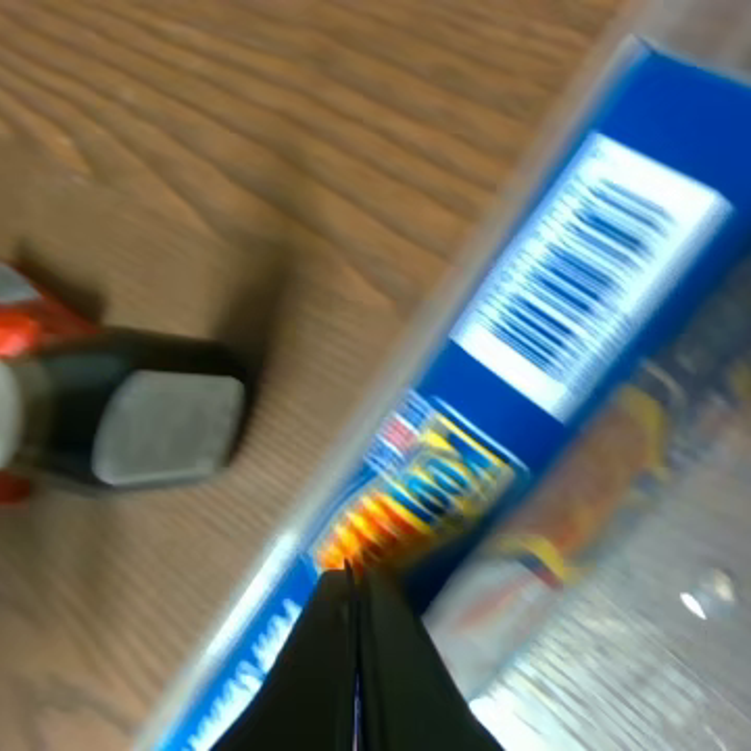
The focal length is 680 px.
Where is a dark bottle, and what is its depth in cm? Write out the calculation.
Position in the image: (109, 409)
Endpoints: (52, 347), (52, 472)
Apparent span = 472 - 347 = 125 px
Real span ≈ 3.3 cm
Depth = focal length × real span / apparent span = 680 × 3.3 / 125 = 18.0 cm
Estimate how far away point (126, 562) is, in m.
0.267
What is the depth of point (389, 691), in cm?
6.0
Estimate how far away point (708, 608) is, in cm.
17.1
